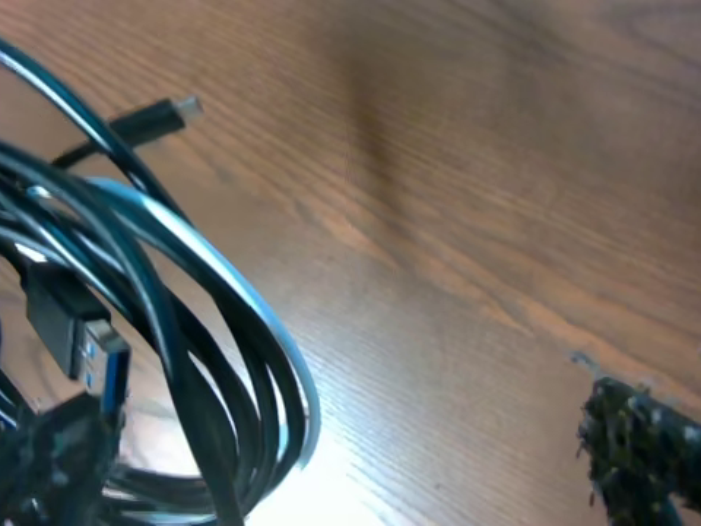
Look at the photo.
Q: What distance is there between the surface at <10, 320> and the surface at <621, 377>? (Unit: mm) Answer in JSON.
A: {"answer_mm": 524}
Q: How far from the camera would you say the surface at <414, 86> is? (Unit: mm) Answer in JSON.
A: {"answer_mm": 386}
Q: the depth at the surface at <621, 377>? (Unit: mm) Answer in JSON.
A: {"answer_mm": 333}
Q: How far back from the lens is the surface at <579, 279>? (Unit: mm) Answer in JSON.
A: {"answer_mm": 345}
